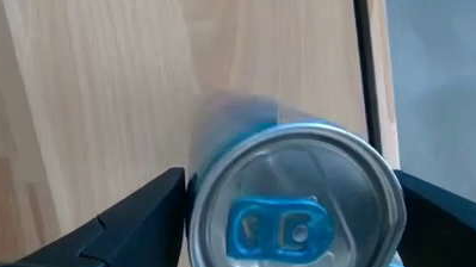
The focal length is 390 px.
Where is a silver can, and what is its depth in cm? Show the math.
Pixel: (296, 218)
Edges: (190, 211), (405, 219)
Apparent size = sqrt((405 - 190)**2 + (219 - 211)**2) = 215 px
True size ~ 5.1 cm
Distance = focal length * true size / apparent size = 390 * 5.1 / 215 = 9.3 cm
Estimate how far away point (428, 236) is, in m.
0.08
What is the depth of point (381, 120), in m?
0.27
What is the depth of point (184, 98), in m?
0.23
